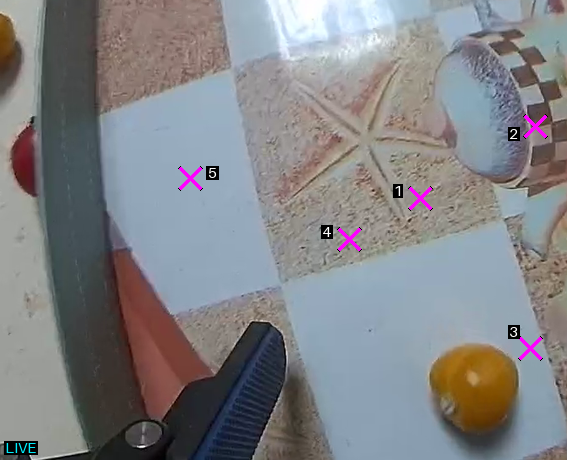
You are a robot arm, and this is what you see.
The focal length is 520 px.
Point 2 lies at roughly 5.2 in from the camera.
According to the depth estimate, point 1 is 5.4 in from the camera.
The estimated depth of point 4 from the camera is 5.4 in.
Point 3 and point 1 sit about 2.0 in from each other.
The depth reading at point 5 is 5.9 in.
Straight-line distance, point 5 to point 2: 3.9 in.
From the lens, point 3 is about 4.9 in away.
